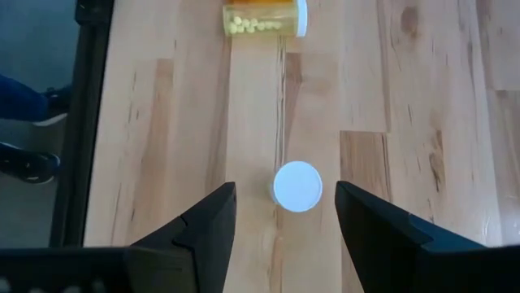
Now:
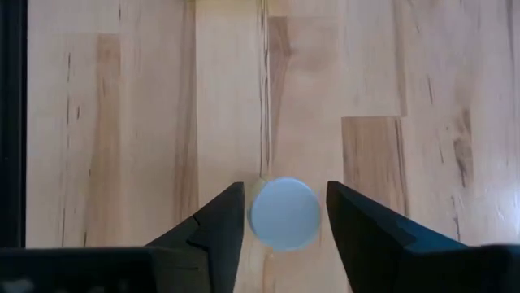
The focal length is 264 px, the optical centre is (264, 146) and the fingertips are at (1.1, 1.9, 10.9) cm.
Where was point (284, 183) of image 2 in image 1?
[297, 164]
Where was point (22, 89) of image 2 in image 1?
[98, 95]
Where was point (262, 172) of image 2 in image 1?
[276, 169]
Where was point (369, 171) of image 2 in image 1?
[361, 173]
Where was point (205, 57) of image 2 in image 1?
[237, 79]
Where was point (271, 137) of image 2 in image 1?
[284, 143]
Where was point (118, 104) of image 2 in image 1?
[168, 110]
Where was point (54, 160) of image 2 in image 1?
[115, 149]
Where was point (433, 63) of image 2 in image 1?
[412, 94]
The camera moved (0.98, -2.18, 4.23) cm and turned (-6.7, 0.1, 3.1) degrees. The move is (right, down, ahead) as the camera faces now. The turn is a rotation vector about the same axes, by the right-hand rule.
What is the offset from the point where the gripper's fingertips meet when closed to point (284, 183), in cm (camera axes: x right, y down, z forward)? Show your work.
In image 1: (297, 164)
Lens distortion: small
Corrected for the turn = (297, 164) rotated by (6.7, -0.1, -3.1) degrees = (297, 131)
Shift in y = 131 - 183 = -52 px
Pixels from centre = 131 - 146 = -15 px
Depth = (focal length · move down - pixels from centre · move ahead) / shift = (264 · (-2.18) - (-15) · 4.23) / (-52) = (-575.52 - (-63.45)) / (-52) = -512.07 / (-52) = 9.8 cm
Right of the camera = (x - centre x) · depth / focal length = (284 - 264) · 9.8 / 264 = 0.7 cm
Down from the camera = (y - centre y) · depth / focal length = (183 - 146) · 9.8 / 264 = 1.4 cm
Offset = (right, down, depth) - fingertips = (0.7, 1.4, 9.8) - (1.1, 1.9, 10.9) = (-0.4, -0.5, -1.1) cm
Between the fingers? yes
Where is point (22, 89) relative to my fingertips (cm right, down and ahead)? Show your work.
In image 1: (98, 95)
Lens distortion: small
Corrected for the turn = (98, 95) rotated by (6.7, -0.1, -3.1) degrees = (89, 72)
Shift in x = 89 - 22 = 67 px
Pixels from centre = 89 - 264 = -175 px
Depth = (focal length · move right - pixels from centre · move ahead) / shift = (264 · 0.98 - (-175) · 4.23) / 67 = (258.72 - (-740.25)) / 67 = 998.97 / 67 = 14.9 cm
Right of the camera ≈ -13.9 cm
Down from the camera ≈ -3.3 cm
Offset = (right, down, depth) - fingertips = (-13.9, -3.3, 14.9) - (1.1, 1.9, 10.9) = (-15.0, -5.2, 4.0) cm
Between the fingers? no
